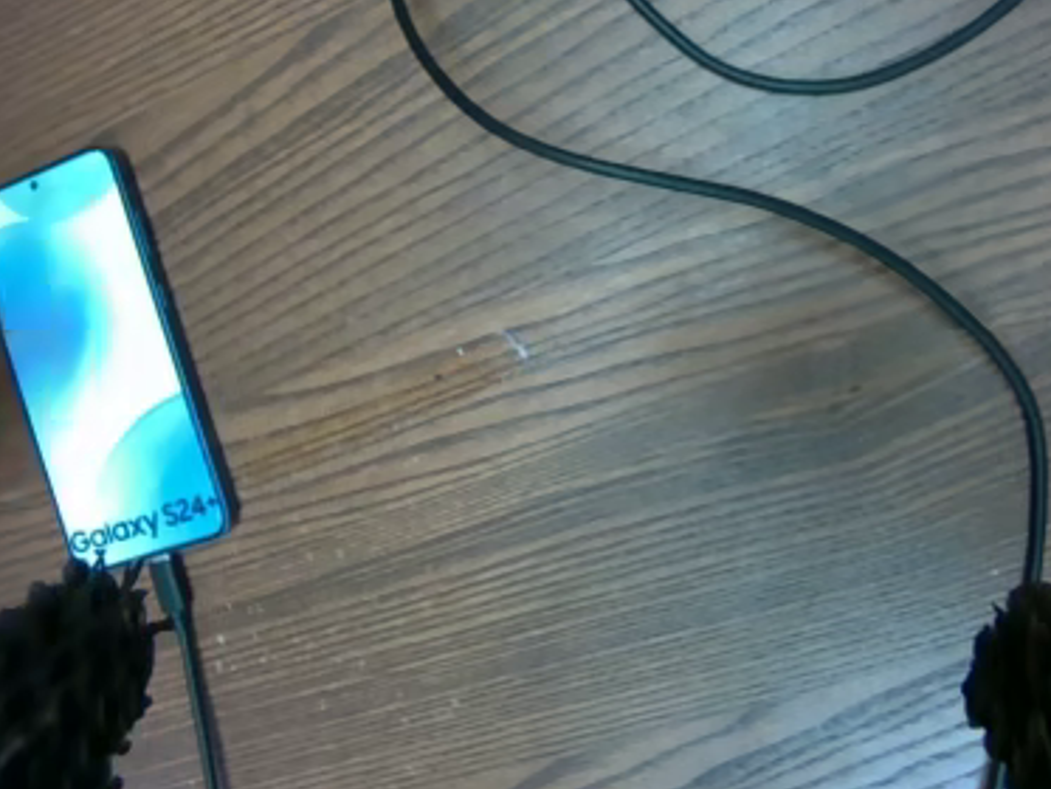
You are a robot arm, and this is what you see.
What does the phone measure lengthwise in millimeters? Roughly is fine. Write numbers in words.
One hundred fifty-six millimetres

